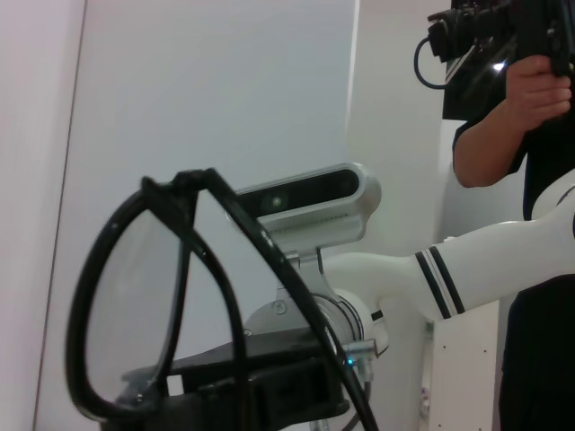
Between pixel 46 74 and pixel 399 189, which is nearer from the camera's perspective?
pixel 46 74

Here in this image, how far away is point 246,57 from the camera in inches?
29.49

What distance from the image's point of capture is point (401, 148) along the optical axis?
1.754m

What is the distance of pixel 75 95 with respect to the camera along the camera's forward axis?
2.515 ft

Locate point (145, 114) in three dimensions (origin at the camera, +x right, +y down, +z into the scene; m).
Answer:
(-0.189, -0.143, 0.759)

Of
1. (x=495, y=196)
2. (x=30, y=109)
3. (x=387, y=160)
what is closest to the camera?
(x=30, y=109)

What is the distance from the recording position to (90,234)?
0.759m

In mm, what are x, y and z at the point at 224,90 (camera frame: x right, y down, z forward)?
(-79, -175, 750)

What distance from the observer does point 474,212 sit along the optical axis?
2133 mm

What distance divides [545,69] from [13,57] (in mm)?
606

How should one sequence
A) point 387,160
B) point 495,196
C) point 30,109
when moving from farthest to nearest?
1. point 495,196
2. point 387,160
3. point 30,109

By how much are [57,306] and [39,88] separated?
0.294 metres

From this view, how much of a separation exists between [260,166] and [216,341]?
24.4 cm

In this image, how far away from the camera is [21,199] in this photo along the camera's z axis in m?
0.666

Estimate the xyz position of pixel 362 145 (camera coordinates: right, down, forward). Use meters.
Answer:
(0.255, -0.228, 1.728)

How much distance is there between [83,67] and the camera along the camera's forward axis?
769mm

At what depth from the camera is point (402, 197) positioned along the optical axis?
5.837 feet

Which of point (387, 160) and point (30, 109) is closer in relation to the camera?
point (30, 109)

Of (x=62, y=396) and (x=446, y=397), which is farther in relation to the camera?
(x=446, y=397)

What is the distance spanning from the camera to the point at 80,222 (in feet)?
2.500

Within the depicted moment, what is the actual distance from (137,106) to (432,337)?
4.806 ft

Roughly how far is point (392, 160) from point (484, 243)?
127.2 centimetres

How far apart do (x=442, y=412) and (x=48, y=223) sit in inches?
62.42
